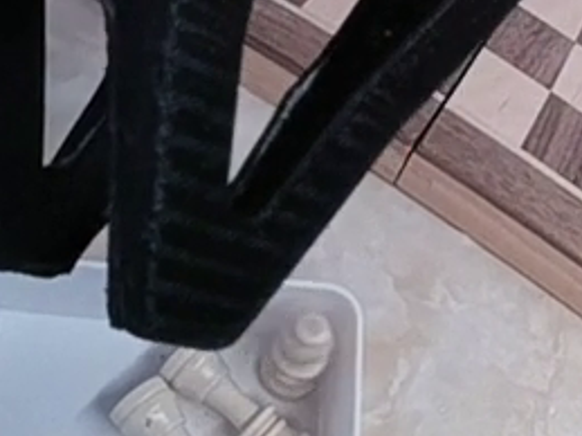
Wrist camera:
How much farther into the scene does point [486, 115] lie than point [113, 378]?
0.039m
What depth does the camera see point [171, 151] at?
0.073m
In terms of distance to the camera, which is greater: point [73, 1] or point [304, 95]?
Point [73, 1]
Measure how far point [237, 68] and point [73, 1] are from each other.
0.240m
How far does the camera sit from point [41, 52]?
0.104m
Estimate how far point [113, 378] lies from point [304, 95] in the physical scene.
0.157m
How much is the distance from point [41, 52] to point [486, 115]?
0.187m
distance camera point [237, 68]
0.073m
